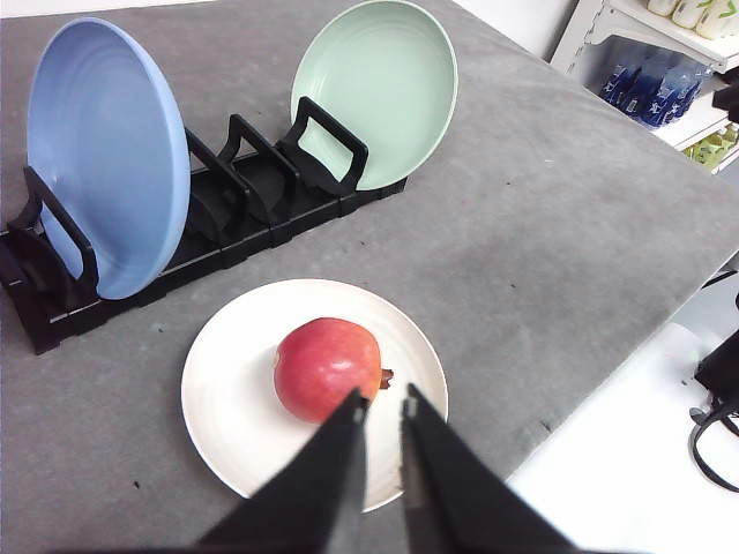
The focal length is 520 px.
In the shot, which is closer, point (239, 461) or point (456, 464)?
point (456, 464)

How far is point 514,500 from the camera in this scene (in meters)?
0.079

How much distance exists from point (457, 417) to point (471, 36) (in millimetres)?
793

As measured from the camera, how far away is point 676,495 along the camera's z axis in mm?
440

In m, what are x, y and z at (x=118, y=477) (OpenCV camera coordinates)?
(-0.176, 0.133, 0.348)

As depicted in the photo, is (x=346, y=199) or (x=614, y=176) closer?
(x=346, y=199)

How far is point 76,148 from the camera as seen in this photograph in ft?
1.434

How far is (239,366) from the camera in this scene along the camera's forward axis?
0.413 m

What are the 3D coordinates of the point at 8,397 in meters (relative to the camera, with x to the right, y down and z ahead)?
(-0.261, 0.085, 0.365)

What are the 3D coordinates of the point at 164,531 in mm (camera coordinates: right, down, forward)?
(-139, 162, 333)

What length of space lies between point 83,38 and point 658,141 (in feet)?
2.769

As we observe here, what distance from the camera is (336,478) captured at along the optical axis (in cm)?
8.4

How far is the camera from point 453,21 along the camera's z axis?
1.015m

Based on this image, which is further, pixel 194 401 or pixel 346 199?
pixel 346 199

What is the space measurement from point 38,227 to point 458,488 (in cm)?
47.4

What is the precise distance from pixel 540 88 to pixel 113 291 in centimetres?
77.1

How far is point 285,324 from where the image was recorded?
0.449 meters

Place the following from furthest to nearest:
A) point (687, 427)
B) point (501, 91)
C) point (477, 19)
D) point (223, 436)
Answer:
point (477, 19) > point (501, 91) > point (687, 427) > point (223, 436)

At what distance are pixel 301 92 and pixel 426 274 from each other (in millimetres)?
258

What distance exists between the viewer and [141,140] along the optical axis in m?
0.386

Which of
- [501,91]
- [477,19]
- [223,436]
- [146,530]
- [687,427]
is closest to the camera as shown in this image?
[146,530]

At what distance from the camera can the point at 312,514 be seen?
0.074m

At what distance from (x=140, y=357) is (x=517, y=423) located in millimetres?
313
